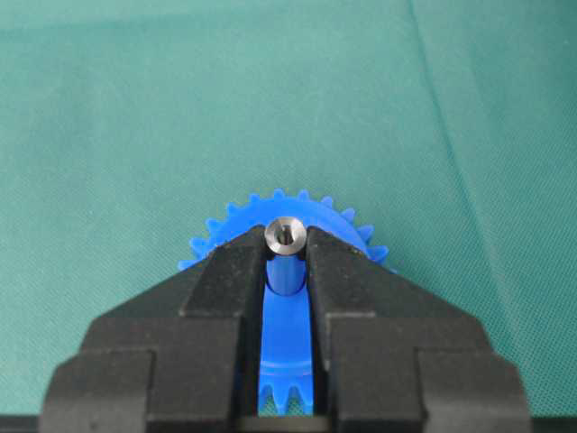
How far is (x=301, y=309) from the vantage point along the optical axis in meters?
0.19

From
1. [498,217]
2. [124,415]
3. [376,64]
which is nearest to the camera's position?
[124,415]

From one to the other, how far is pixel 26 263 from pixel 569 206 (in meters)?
0.23

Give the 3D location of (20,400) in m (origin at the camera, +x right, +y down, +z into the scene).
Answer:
(-0.099, 0.065, 0.219)

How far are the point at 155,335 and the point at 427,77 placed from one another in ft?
0.74

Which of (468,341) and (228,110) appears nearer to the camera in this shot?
(468,341)

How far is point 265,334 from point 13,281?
0.12m

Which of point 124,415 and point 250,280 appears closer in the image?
point 124,415

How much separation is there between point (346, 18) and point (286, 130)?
0.07 m

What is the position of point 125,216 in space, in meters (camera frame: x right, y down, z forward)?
(-0.068, -0.004, 0.250)

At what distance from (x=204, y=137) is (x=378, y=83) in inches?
3.38

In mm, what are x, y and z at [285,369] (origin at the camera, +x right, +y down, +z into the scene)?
(0, 45, 182)

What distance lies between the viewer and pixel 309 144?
264 millimetres

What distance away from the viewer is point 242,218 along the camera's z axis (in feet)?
0.66

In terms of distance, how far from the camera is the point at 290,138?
0.27 meters

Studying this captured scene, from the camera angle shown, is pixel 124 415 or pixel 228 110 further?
pixel 228 110

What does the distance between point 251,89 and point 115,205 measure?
0.08 meters

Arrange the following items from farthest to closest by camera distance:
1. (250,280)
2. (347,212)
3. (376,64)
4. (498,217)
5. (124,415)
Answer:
(376,64), (498,217), (347,212), (250,280), (124,415)

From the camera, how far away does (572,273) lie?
0.24m

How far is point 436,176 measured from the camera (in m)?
0.26

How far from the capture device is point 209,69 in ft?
0.92

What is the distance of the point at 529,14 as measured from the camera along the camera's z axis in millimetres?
294

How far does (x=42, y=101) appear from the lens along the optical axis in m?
0.27
